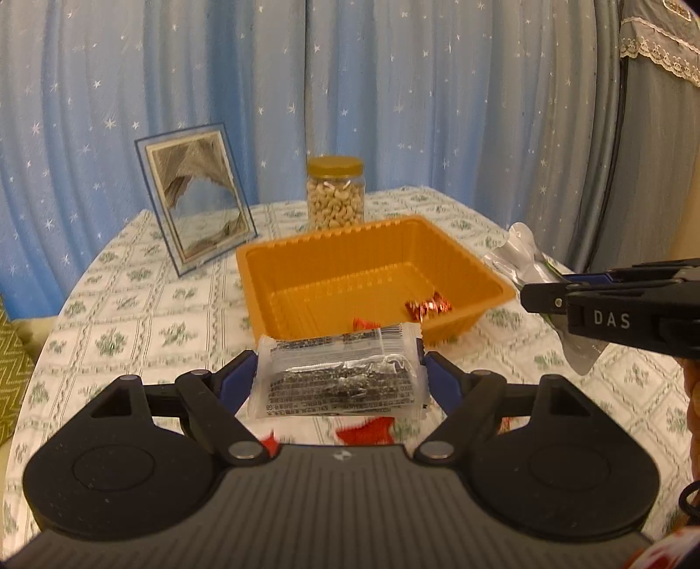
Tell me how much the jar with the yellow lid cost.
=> I can't tell the jar's price from the photo.
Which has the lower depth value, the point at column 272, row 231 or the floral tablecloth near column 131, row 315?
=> The floral tablecloth near column 131, row 315 is the nearer one.
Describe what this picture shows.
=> A gripper holds a clear packet with dark printing over a table with a patterned cloth, where an orange tray, a jar of nuts and a framed item stand in front of blue curtains with a star pattern.
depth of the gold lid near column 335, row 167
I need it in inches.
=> 19.2 in or so.
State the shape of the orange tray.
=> The orange tray is rectangular.
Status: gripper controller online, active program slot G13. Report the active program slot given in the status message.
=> The active program slot is G13.
